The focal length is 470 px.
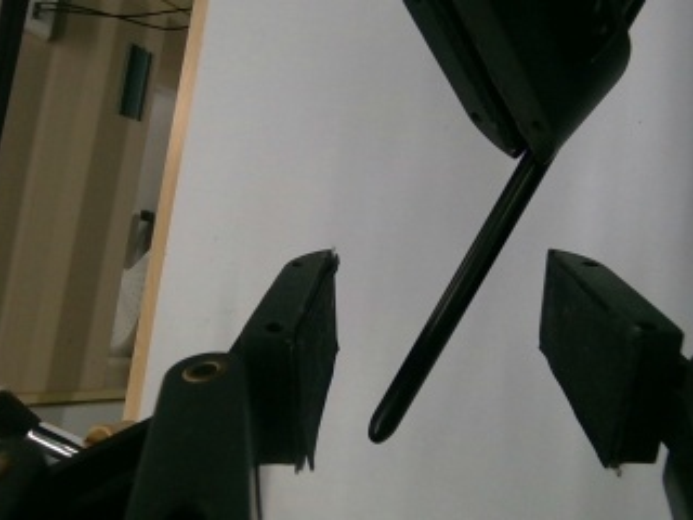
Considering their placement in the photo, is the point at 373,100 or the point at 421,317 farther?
the point at 373,100

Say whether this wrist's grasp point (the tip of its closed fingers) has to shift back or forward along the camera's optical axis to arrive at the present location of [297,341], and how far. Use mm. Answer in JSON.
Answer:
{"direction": "back", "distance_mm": 39}

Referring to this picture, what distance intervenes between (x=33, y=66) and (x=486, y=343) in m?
1.508

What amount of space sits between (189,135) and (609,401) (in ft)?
1.428

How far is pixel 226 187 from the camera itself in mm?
374

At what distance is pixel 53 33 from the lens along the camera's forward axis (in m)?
1.327

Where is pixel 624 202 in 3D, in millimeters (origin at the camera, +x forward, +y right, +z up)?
(153, 96, 20)

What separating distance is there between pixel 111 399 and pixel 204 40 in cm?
123.1

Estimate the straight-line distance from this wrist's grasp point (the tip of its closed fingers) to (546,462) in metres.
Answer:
0.096

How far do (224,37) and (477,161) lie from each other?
31.0 centimetres

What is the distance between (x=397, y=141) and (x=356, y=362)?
0.377 ft

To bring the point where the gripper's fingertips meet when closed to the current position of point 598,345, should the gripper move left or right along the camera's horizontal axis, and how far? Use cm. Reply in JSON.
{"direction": "right", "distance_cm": 2.1}

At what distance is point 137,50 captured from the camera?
1.465 metres

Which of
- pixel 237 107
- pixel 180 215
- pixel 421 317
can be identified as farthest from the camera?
pixel 180 215

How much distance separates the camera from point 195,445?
0.055 meters

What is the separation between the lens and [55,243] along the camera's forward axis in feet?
4.323

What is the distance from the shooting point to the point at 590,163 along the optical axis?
16.3 cm

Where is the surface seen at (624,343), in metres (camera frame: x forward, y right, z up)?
(0.066, 0.041, -0.012)

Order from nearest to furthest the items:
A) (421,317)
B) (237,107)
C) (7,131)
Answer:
(421,317) → (237,107) → (7,131)

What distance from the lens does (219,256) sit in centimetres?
36.6

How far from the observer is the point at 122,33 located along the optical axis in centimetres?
144.0

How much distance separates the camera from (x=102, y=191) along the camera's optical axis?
1.396 metres

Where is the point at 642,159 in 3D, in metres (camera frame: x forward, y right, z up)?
(0.150, 0.101, 0.034)

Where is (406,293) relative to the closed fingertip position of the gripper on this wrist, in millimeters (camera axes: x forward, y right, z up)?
(109, 8, -9)

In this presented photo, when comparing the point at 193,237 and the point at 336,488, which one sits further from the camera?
the point at 193,237

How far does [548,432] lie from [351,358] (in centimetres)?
10.7

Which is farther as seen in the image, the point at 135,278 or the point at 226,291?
the point at 135,278
